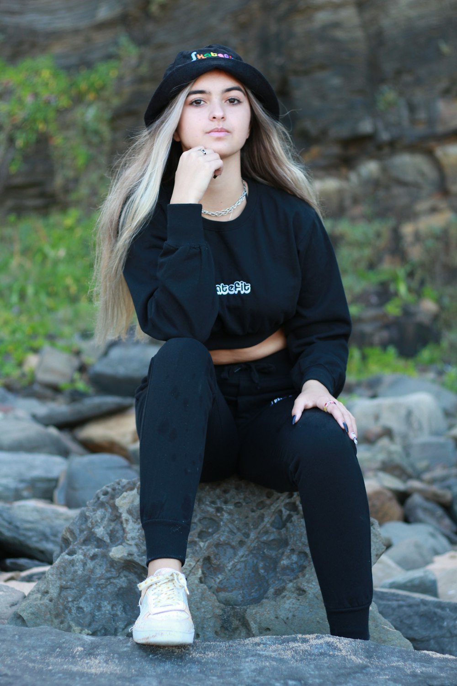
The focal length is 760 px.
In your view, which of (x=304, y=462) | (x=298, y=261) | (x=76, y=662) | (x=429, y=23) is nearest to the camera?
(x=76, y=662)

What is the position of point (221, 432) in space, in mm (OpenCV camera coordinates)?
(-23, 285, 2418)

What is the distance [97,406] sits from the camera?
20.7ft

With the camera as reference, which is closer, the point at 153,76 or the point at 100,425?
the point at 100,425

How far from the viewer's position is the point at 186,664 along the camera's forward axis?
1794mm

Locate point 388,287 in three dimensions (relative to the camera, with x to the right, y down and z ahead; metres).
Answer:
(2.20, -0.76, 10.39)

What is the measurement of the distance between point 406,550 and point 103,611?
7.31 ft

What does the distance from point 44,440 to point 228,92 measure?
12.0 feet

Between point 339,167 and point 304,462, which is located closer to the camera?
point 304,462

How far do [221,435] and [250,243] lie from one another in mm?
732

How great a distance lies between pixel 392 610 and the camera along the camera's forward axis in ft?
9.22

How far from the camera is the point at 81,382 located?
7898mm

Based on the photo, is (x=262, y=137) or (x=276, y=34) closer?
(x=262, y=137)

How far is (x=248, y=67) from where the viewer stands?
8.92 ft

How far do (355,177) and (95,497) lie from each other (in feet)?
31.5

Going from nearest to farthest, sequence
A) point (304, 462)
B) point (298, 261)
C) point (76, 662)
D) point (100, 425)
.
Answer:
1. point (76, 662)
2. point (304, 462)
3. point (298, 261)
4. point (100, 425)

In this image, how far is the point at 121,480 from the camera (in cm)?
260

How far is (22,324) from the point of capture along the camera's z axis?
9109 millimetres

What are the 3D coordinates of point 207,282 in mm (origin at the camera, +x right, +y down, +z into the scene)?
(-67, -190, 2400)

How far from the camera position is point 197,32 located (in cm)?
1155

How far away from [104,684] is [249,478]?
3.15 feet

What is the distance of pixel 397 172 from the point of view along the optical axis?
36.6 feet

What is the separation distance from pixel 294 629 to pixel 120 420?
3998mm
